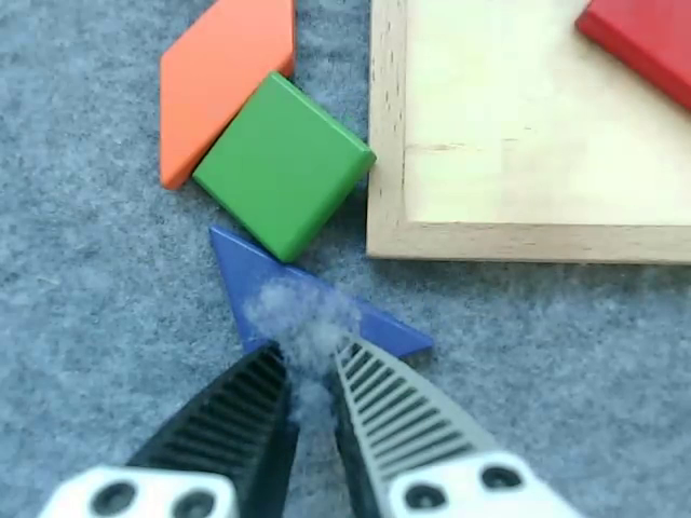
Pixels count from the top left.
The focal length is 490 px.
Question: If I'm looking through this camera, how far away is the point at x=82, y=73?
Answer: 5.4 inches

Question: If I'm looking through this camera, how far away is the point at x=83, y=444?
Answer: 5.1 inches

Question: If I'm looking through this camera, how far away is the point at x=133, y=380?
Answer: 5.1 inches

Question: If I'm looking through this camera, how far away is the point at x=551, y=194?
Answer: 5.0 inches

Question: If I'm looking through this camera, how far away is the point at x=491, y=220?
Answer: 4.9 inches

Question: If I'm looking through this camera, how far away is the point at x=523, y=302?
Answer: 5.1 inches

